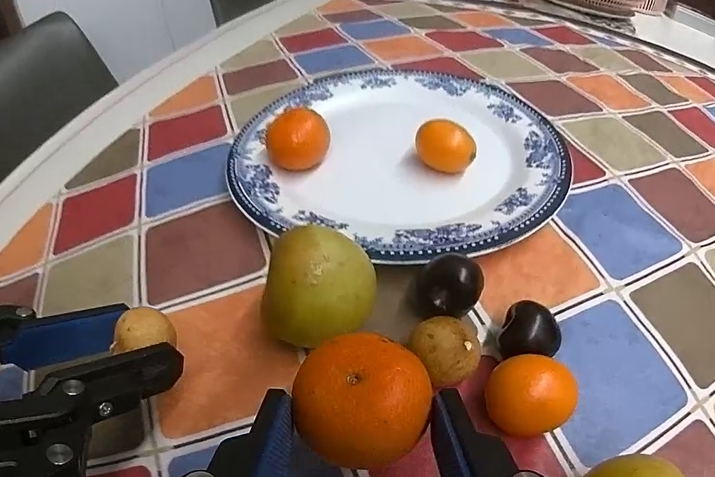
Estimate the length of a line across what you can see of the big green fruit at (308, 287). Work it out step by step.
Physical size ≈ 4.2 cm
Edges: (266, 280), (375, 298)
Size in pixels = sqrt((375 - 266)^2 + (298 - 280)^2) = 110 px
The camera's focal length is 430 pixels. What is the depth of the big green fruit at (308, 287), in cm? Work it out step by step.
Distance from the camera = focal length * physical size / size in pixels = 430 * 4.2 / 110 = 16.4 cm
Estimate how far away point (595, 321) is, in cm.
18.4
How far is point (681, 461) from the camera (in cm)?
13.6
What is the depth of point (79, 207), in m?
0.269
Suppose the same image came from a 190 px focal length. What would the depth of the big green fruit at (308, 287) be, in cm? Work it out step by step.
Distance from the camera = focal length * physical size / size in pixels = 190 * 4.2 / 110 = 7.3 cm
